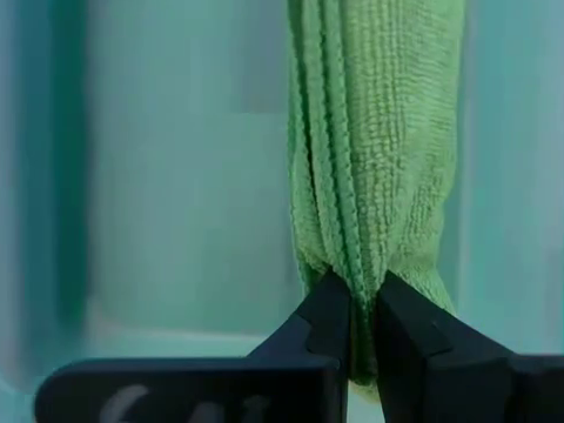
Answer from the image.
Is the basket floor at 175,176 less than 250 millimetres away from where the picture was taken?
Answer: yes
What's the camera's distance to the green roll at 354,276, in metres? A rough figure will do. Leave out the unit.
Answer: 0.09
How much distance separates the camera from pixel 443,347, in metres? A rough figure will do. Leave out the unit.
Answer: 0.06
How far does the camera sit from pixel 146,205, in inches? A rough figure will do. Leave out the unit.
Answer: 7
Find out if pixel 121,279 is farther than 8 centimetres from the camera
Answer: yes
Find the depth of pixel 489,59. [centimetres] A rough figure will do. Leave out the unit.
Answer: 15
